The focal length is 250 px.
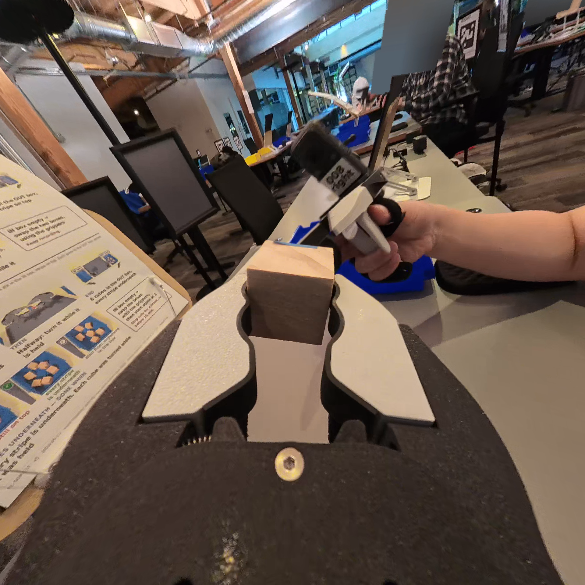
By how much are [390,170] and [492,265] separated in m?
0.81

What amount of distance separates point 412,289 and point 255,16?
21.070ft

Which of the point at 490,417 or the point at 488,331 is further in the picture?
the point at 488,331

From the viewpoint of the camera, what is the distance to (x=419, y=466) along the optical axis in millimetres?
50

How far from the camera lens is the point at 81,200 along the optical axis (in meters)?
0.85

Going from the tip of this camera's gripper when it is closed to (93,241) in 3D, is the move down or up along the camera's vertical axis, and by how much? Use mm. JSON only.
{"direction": "up", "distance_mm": 65}

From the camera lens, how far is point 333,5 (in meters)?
4.42

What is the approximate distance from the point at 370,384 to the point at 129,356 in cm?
35.5

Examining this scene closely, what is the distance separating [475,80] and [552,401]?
7.964 feet

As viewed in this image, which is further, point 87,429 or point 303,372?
point 303,372

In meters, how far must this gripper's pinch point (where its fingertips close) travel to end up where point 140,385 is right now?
0.09

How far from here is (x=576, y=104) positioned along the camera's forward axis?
2.77 metres

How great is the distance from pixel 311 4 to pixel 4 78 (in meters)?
5.14

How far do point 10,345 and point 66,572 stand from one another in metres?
0.34

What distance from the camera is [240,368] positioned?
0.242 feet

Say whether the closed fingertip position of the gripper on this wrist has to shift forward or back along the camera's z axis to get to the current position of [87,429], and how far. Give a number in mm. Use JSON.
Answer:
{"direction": "back", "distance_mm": 86}

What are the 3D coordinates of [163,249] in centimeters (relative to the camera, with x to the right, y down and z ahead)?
(-227.1, -75.2, 431.0)

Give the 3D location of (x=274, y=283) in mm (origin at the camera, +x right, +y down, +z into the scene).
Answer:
(-8, -4, 108)

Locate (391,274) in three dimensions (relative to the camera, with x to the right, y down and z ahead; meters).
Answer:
(0.110, -0.020, 0.275)

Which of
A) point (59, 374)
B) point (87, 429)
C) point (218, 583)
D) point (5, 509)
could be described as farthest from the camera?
point (59, 374)

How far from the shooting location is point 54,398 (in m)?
0.26

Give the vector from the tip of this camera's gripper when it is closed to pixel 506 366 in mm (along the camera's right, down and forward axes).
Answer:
(268, 100, 161)

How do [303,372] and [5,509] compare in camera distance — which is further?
[303,372]

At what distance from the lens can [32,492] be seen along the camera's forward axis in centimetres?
23.0

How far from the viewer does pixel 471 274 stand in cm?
40.1

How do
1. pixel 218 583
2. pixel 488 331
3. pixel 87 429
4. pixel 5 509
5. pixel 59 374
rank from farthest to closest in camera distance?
1. pixel 488 331
2. pixel 59 374
3. pixel 5 509
4. pixel 87 429
5. pixel 218 583

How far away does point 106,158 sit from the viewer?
4515 mm
